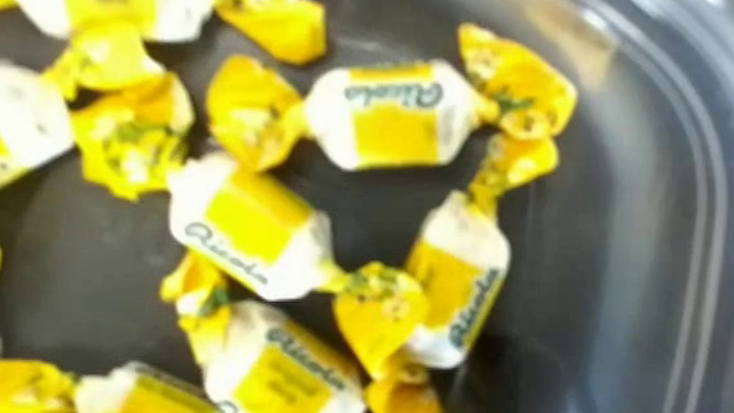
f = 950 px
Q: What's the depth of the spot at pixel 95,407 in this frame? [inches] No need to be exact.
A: 6 inches.
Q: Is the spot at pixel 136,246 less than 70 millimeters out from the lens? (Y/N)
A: N.
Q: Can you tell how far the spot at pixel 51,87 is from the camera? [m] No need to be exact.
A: 0.15 meters.
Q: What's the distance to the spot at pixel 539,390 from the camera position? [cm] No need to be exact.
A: 16 centimeters.
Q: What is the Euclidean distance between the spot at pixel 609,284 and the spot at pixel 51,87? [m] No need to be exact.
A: 0.09 meters.
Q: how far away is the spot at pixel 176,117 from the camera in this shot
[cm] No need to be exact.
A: 15 centimeters.
